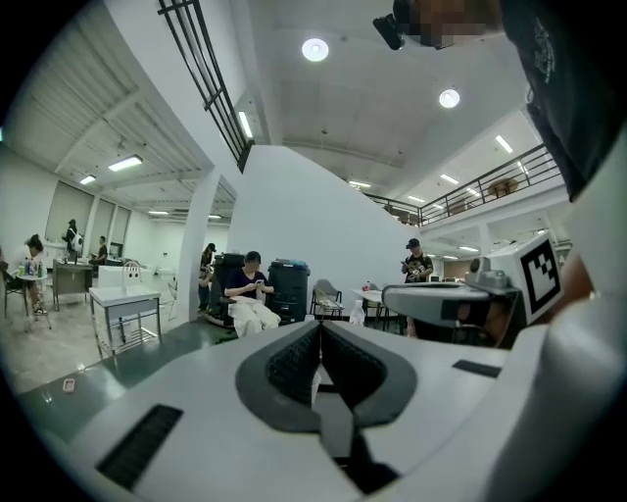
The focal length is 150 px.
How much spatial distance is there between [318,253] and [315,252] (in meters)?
0.06

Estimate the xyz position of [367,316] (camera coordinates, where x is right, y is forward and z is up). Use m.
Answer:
(1.058, 2.792, -1.361)

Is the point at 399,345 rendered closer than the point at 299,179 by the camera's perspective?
Yes

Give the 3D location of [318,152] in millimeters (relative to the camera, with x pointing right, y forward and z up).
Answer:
(116, 5791, 4277)

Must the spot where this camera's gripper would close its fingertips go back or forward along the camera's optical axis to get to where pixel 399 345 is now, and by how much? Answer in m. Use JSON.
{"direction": "back", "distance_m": 0.033}

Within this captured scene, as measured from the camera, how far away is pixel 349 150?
5.64 meters

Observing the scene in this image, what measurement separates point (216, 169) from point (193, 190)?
5.674ft

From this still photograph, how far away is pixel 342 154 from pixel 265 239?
17.909 feet

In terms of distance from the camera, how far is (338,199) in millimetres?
2978

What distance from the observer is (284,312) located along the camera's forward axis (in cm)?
188.0

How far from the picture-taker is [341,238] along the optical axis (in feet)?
9.53

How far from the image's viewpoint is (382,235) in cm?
308.8

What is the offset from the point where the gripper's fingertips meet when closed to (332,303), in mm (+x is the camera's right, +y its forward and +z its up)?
(222, 1891, -701)

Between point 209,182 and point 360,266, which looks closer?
point 209,182

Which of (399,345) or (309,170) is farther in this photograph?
(309,170)

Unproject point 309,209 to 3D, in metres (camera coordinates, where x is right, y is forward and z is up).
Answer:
(-0.141, 2.864, 0.806)

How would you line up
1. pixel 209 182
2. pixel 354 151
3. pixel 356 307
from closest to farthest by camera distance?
pixel 356 307 < pixel 209 182 < pixel 354 151

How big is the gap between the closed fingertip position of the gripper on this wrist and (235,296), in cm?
158.3

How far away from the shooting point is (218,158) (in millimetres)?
1833

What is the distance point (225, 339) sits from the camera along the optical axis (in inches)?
51.64

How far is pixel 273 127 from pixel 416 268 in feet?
18.20

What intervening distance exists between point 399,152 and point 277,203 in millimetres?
5721

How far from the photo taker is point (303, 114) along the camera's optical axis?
410.4cm

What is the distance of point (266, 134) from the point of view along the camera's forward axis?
379.3cm

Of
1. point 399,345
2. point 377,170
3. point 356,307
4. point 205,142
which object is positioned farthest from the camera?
point 377,170

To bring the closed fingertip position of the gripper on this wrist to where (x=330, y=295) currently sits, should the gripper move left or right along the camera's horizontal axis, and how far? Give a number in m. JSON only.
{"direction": "right", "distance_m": 0.262}

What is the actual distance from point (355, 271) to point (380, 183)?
6.72 meters
